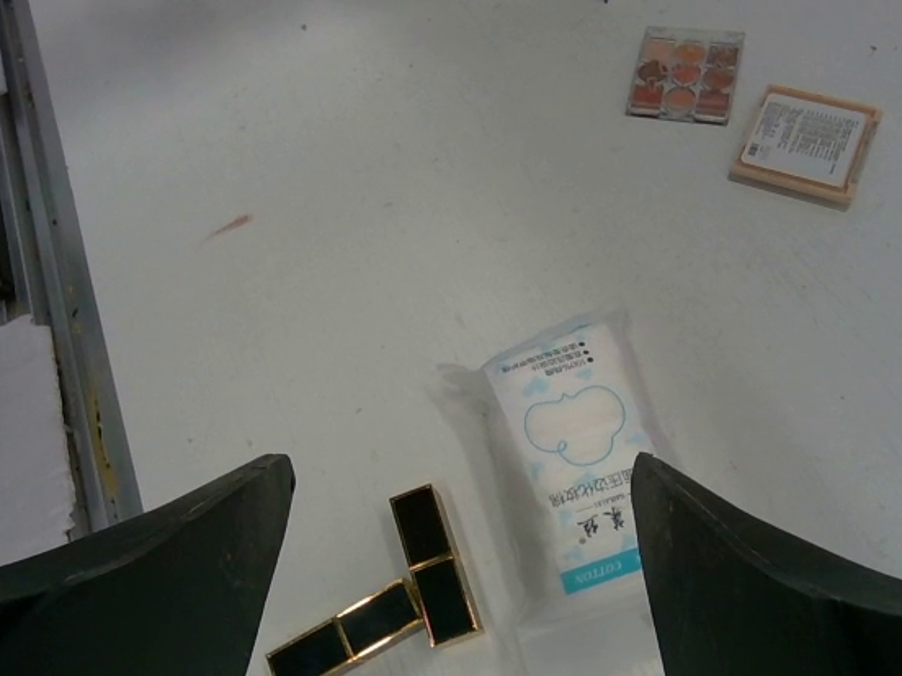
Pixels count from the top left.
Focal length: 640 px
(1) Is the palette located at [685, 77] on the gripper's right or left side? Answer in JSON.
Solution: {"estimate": "right"}
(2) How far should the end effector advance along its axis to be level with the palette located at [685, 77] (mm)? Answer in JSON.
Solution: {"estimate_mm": 349}
